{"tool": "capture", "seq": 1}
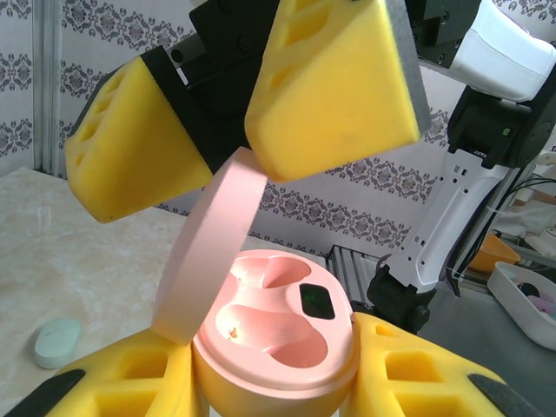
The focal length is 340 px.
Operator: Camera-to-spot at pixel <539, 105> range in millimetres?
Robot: About 355 millimeters from the camera.
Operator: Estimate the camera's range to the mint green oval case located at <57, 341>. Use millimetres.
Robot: It's about 388 millimeters away.
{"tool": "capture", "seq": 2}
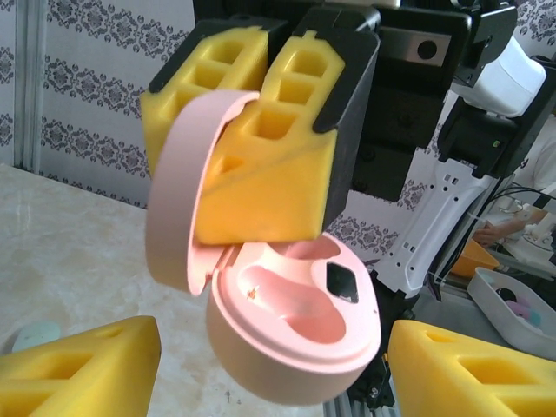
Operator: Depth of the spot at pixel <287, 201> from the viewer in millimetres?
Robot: The spot at pixel <287, 201> sits about 85 millimeters away.
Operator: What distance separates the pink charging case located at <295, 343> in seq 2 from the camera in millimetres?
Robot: I'd estimate 64 millimeters.
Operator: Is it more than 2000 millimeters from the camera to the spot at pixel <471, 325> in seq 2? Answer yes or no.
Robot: No
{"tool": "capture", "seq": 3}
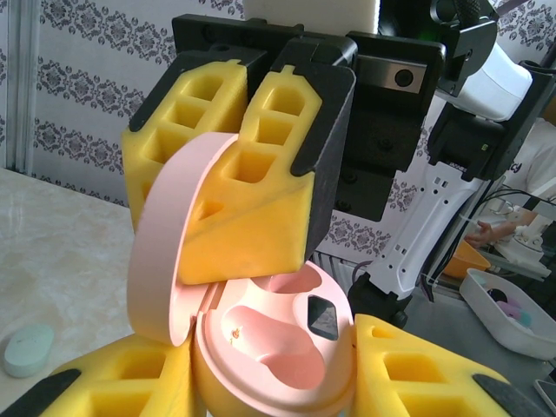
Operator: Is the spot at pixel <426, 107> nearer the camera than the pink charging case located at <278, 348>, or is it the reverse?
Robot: That would be the pink charging case located at <278, 348>.
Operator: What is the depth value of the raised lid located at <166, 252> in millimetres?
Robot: It's roughly 64 millimeters from the lens.
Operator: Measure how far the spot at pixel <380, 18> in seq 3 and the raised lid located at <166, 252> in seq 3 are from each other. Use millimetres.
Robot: Around 190 millimeters, point to point.
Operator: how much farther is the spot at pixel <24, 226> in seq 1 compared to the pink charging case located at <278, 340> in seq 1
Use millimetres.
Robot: 500 millimeters farther.
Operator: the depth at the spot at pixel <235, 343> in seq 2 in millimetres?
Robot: Close to 67 millimeters.
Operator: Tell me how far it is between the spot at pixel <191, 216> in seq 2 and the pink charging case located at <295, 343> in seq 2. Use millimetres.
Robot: About 31 millimeters, straight-line.
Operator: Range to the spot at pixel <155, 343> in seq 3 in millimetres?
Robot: Estimated at 74 millimeters.
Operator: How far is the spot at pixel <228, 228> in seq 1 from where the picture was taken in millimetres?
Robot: I'd estimate 66 millimeters.
